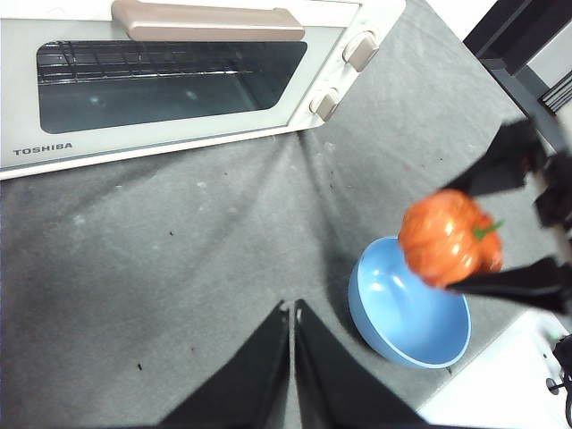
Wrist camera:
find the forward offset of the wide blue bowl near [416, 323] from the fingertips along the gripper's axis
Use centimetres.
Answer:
approximately 27.8 cm
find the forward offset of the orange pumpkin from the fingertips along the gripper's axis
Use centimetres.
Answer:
approximately 16.6 cm
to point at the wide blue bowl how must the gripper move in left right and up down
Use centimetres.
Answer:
13.6 cm to the right and 20.2 cm down
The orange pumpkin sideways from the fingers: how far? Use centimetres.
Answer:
11.3 cm to the right
